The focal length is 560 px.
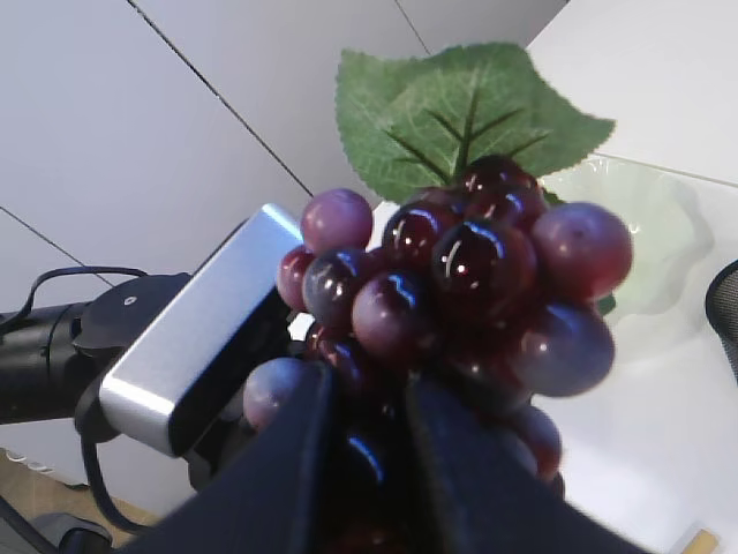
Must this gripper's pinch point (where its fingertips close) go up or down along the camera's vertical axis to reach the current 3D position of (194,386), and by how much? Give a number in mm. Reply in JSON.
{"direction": "down", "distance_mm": 24}

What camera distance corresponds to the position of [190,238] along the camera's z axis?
1.210 metres

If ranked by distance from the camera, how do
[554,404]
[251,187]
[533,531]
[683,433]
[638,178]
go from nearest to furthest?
[533,531]
[683,433]
[554,404]
[638,178]
[251,187]

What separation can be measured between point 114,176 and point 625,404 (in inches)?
38.35

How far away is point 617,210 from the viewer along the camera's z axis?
2.028ft

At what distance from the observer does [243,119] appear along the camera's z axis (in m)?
1.164

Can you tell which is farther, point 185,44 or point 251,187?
point 251,187

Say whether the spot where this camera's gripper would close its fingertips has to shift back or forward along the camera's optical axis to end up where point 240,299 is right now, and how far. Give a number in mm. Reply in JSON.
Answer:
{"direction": "forward", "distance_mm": 105}

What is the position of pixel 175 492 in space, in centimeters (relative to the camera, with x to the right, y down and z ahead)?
(-47.7, 58.0, 139.2)

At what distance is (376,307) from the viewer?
103 millimetres

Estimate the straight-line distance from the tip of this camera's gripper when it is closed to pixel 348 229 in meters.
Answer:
0.032

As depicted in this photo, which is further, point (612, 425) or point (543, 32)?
point (543, 32)

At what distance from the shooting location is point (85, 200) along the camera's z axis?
1.089m

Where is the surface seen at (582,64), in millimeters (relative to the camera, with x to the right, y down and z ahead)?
(312, -281, 841)

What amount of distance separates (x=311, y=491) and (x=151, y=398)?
0.507 feet

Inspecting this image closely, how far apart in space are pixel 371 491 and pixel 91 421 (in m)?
0.168

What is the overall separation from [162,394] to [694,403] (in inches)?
16.86

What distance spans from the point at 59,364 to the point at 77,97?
2.771ft

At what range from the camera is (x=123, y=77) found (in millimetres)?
1036

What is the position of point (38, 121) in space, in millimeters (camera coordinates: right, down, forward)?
(-584, -234, 1003)

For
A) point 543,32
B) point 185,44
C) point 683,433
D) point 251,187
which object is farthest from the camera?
point 251,187

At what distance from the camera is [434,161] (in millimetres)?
134

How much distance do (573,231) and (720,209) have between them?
55.2 centimetres

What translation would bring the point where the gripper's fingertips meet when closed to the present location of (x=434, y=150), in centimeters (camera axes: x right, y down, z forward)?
(1.6, -5.0, 1.1)

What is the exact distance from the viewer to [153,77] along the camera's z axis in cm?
105.8

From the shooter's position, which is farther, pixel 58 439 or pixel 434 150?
pixel 58 439

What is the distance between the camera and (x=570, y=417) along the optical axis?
1.692 feet
